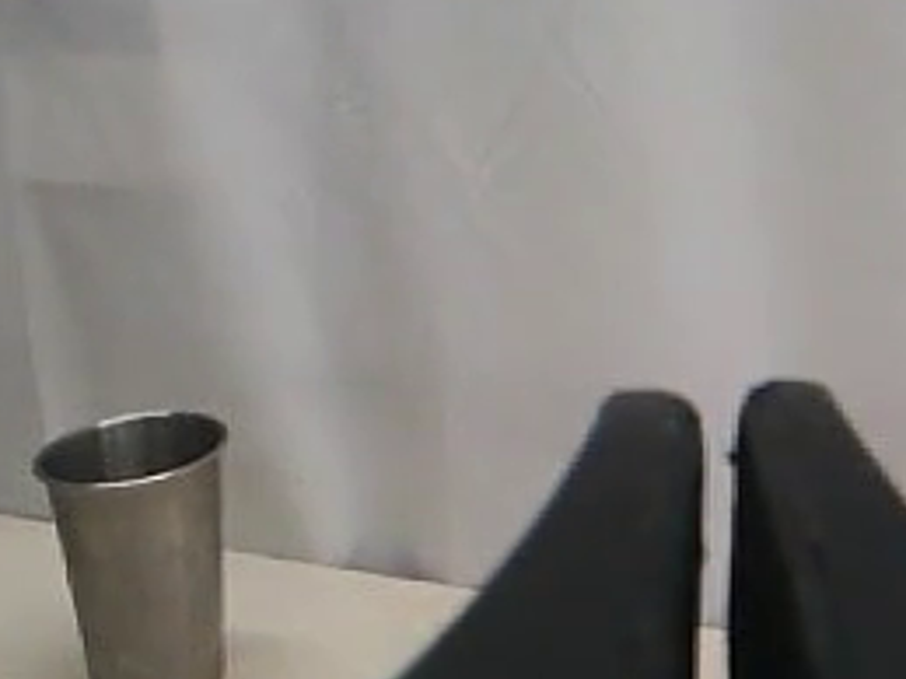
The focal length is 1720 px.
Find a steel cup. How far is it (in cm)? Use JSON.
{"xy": [141, 561], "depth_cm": 81.9}
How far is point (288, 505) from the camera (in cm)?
98.7
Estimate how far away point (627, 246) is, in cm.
87.9
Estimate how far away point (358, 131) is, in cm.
92.9
